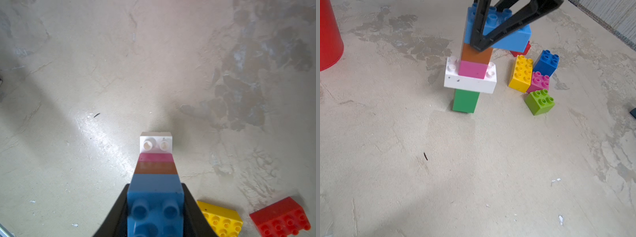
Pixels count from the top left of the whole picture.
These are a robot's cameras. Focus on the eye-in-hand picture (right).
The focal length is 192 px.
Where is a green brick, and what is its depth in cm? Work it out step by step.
Pixel: (465, 99)
Endpoints: (453, 99), (476, 103)
Apparent size = √((476 − 453)² + (103 − 99)²) = 23 px
Physical size ≈ 3.2 cm
Depth = focal length × physical size / apparent size = 192 × 3.2 / 23 = 26.7 cm
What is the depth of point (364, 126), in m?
0.250
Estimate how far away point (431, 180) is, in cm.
23.3
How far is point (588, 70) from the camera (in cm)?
41.3
